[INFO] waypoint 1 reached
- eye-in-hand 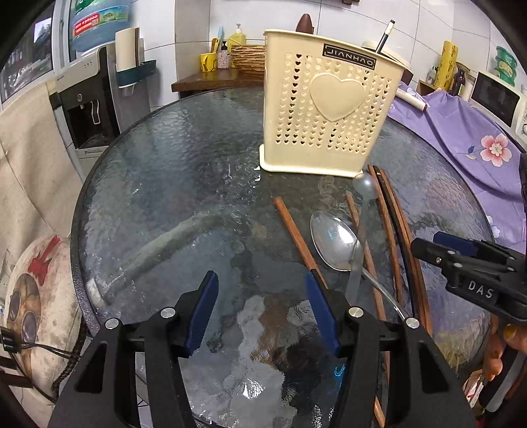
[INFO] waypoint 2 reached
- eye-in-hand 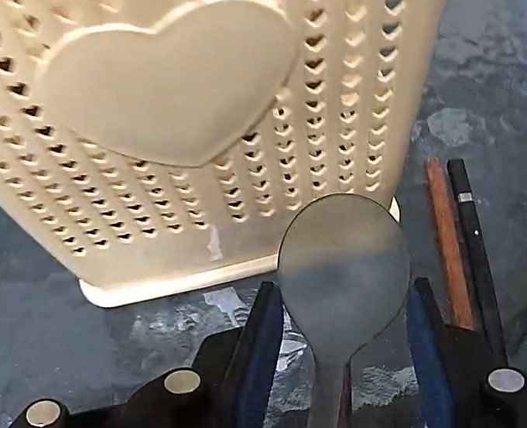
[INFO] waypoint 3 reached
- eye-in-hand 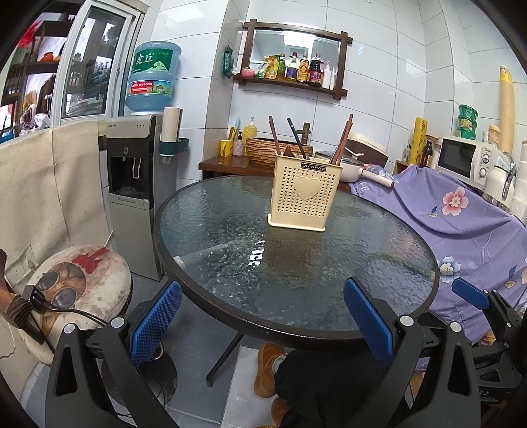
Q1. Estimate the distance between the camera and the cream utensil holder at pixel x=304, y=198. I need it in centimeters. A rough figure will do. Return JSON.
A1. {"result_cm": 42}

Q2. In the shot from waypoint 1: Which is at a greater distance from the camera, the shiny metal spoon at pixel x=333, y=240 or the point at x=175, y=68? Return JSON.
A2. {"result": "point at x=175, y=68"}

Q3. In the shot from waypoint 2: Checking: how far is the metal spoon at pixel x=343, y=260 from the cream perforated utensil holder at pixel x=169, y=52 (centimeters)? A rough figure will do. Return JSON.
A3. {"result_cm": 8}

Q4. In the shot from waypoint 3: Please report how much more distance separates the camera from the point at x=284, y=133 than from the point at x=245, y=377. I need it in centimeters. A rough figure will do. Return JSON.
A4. {"result_cm": 63}

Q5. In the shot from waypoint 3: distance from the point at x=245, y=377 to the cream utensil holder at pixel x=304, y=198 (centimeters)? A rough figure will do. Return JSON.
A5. {"result_cm": 78}

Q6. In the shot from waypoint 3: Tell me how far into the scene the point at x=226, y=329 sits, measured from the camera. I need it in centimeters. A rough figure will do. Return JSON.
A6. {"result_cm": 89}

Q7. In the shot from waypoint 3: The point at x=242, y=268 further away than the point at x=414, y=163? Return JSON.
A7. {"result": false}

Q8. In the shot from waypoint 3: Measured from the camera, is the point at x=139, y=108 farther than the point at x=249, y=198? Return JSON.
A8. {"result": true}

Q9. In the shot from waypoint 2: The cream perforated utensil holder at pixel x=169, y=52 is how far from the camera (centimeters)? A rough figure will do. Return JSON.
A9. {"result_cm": 9}

